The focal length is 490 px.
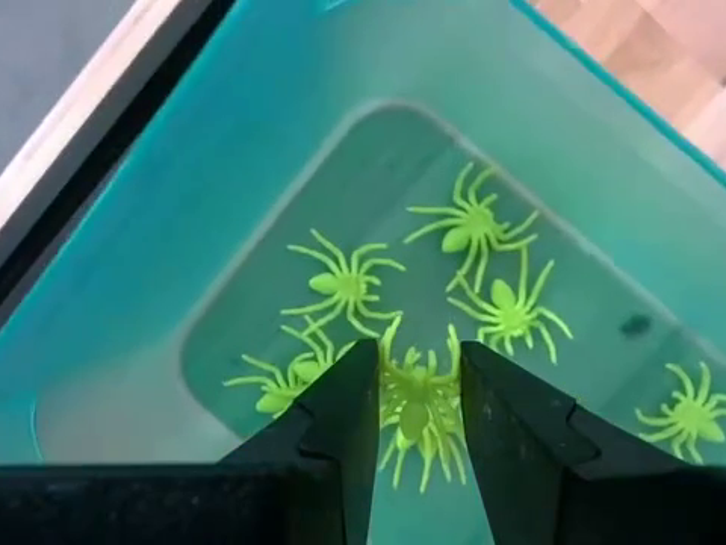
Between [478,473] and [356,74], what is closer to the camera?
[478,473]

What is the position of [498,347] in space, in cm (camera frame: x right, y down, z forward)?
(3.8, 2.1, 13.5)

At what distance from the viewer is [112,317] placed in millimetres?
141

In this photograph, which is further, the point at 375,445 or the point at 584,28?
the point at 584,28

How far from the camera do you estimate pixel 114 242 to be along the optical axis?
0.09m

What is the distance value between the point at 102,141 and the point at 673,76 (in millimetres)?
151

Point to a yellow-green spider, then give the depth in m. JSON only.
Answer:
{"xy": [421, 397], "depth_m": 0.140}

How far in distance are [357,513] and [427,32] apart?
0.12 metres

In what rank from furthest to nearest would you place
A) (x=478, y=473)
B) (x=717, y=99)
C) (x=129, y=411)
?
(x=129, y=411)
(x=717, y=99)
(x=478, y=473)

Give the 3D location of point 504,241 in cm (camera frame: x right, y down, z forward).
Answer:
(3.9, -0.9, 13.3)

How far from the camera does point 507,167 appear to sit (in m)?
0.13

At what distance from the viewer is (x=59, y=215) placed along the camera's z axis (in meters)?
0.13

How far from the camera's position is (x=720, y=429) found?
0.13 metres

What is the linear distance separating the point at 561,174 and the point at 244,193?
3.40 inches

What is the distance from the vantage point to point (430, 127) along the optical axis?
0.13 meters

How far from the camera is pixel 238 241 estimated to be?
141 millimetres

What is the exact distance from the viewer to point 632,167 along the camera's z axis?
0.13 meters

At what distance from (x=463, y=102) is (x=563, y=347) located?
0.239 ft
